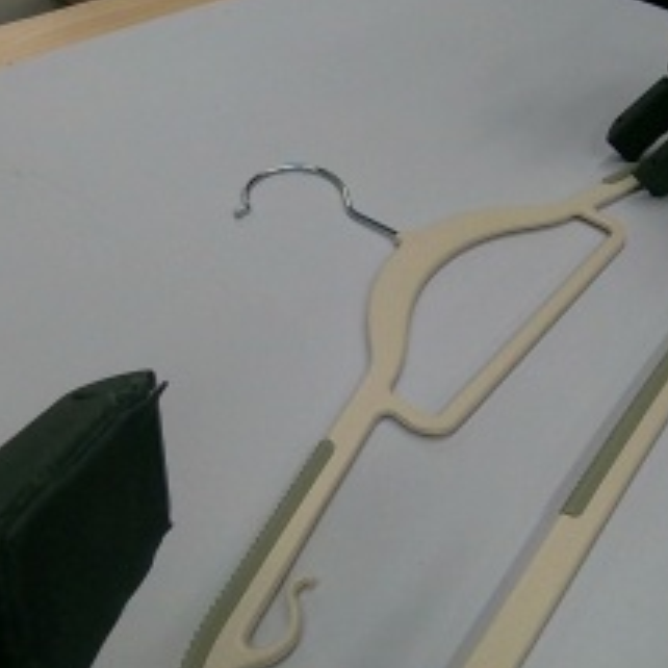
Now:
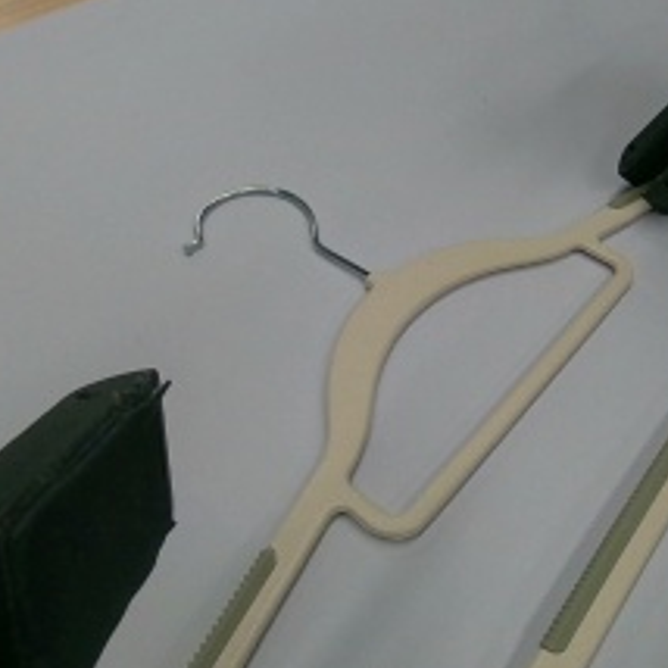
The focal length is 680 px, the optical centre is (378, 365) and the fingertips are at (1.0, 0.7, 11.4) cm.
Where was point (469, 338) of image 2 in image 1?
[487, 285]
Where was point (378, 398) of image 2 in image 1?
[412, 328]
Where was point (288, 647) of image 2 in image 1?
[345, 515]
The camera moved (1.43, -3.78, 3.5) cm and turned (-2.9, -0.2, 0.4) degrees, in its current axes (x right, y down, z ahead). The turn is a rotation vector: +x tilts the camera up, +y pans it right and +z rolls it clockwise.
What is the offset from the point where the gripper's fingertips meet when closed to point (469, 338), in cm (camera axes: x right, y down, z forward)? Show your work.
Match in image 1: (487, 285)
Lens distortion: small
Without the rotation = (487, 285) rotated by (2.9, 0.2, -0.4) degrees = (490, 249)
Parallax in y = 249 - 338 = -89 px
Pixels from centre = 249 - 365 = -116 px
Depth = (focal length * move down - pixels from centre * move ahead) / parallax = (680 * (-3.78) - (-116) * 3.5) / (-89) = (-2570.4 - (-406)) / (-89) = -2164.4 / (-89) = 24.3 cm
Right of the camera = (x - centre x) * depth / focal length = (469 - 378) * 24.3 / 680 = 3.3 cm
Down from the camera = (y - centre y) * depth / focal length = (338 - 365) * 24.3 / 680 = -1.0 cm
From the fingertips = (right, down, depth) - fingertips = (3.3, -1.0, 24.3) - (1.0, 0.7, 11.4) = (2.3, -1.7, 12.9) cm
Between the fingers? no
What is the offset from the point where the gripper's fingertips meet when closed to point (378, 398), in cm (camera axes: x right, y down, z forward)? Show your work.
Match in image 1: (412, 328)
Lens distortion: small
Without the rotation = (412, 328) rotated by (2.9, 0.2, -0.4) degrees = (414, 293)
Parallax in y = 293 - 398 = -105 px
Pixels from centre = 293 - 365 = -72 px
Depth = (focal length * move down - pixels from centre * move ahead) / parallax = (680 * (-3.78) - (-72) * 3.5) / (-105) = (-2570.4 - (-252)) / (-105) = -2318.4 / (-105) = 22.1 cm
Right of the camera = (x - centre x) * depth / focal length = (378 - 378) * 22.1 / 680 = 0.0 cm
Down from the camera = (y - centre y) * depth / focal length = (398 - 365) * 22.1 / 680 = 1.1 cm
From the fingertips = (right, down, depth) - fingertips = (0.0, 1.1, 22.1) - (1.0, 0.7, 11.4) = (-1.0, 0.4, 10.7) cm
Between the fingers? no
